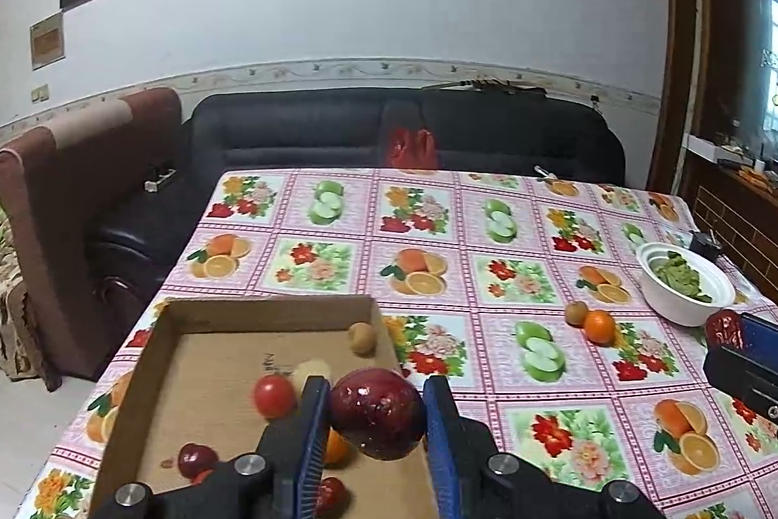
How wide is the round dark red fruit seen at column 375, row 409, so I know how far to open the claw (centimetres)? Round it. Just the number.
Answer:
3
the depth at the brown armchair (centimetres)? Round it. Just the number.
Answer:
93
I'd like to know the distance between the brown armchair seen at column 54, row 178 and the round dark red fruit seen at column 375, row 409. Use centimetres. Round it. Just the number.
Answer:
133
